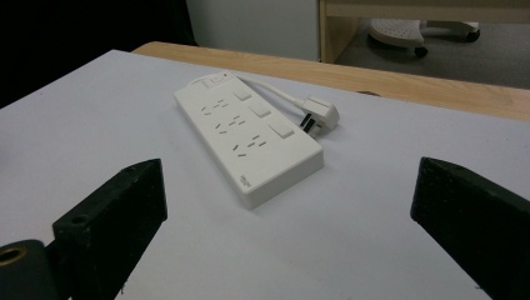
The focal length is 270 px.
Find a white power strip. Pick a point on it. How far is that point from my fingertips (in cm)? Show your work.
Where the fingertips would meet: pixel (286, 165), depth ≈ 11.2 cm
White power strip: pixel (268, 155), depth ≈ 25.4 cm
Forward = object depth − fingertip depth = 25.4 − 11.2 = 14.2 cm
Right of the fingertips ≈ -0.5 cm
Down from the fingertips ≈ -0.1 cm
Total distance = √(forward² + right² + down²) = √(14.2² + (-0.5)² + (-0.1)²) = 14.2 cm
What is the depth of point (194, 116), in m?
0.319
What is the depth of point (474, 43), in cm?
158.2
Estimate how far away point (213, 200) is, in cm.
25.9
